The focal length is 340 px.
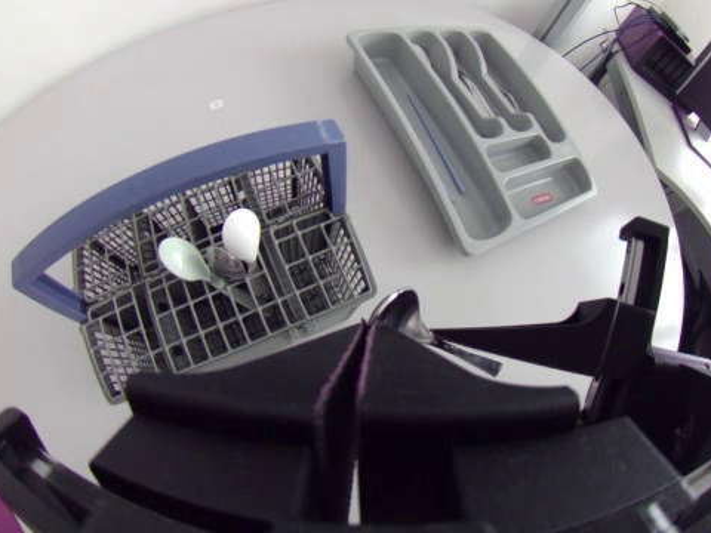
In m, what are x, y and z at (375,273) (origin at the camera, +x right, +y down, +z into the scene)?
(0.021, 0.007, 0.360)

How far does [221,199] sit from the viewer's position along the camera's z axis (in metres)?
0.237

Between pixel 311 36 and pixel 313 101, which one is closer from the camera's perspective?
pixel 313 101

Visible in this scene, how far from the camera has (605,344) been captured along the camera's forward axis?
0.330 feet

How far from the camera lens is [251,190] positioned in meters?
0.238

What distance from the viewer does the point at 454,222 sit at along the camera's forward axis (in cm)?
35.1

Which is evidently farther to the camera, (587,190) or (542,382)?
(587,190)

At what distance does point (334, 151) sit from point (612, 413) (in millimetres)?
185

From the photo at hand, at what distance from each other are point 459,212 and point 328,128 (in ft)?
0.911

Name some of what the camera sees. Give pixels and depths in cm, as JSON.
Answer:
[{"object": "grey plastic drawer organizer", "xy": [520, 153], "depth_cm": 43.3}, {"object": "cutlery basket", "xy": [218, 302], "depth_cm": 21.6}]

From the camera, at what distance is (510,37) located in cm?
57.0

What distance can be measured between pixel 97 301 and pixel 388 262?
288 millimetres

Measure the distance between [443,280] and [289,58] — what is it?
0.404 meters

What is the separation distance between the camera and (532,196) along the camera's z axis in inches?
16.69

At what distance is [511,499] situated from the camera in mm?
31

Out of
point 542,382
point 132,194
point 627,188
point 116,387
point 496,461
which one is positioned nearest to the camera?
point 496,461

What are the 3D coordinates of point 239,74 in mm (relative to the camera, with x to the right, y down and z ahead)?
(-180, -282, 423)

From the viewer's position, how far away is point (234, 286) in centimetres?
21.7
